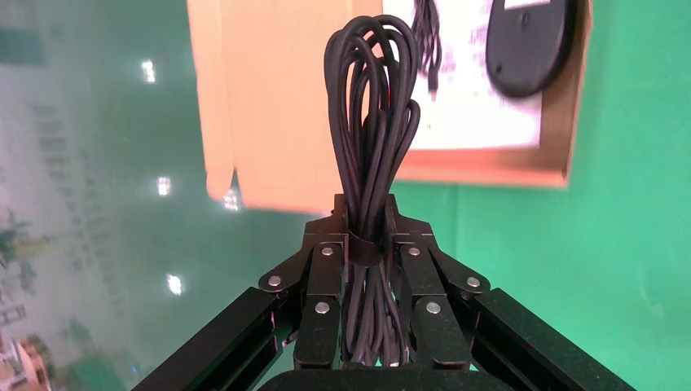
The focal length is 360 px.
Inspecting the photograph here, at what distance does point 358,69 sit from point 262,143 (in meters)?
0.292

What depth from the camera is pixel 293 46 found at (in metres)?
0.361

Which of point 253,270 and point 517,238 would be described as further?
point 253,270

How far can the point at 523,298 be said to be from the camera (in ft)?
1.082

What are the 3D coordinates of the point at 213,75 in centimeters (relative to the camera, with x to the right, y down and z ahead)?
(-15.9, -15.0, 42.5)

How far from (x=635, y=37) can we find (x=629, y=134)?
0.068m

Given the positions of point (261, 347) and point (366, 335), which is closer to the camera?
point (261, 347)

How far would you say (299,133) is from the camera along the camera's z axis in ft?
1.260

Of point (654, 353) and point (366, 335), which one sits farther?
point (654, 353)

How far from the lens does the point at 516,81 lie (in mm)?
275

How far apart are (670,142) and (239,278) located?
537 mm

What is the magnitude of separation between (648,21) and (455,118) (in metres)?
0.142

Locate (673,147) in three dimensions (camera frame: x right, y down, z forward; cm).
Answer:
(23.2, -3.7, 24.9)

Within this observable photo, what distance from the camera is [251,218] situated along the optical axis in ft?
1.694

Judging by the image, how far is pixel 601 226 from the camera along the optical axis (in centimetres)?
28.4

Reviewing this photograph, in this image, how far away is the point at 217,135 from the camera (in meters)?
0.444

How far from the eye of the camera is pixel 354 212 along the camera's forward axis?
15.3cm

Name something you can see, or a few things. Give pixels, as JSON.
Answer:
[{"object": "cable", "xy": [370, 122]}]
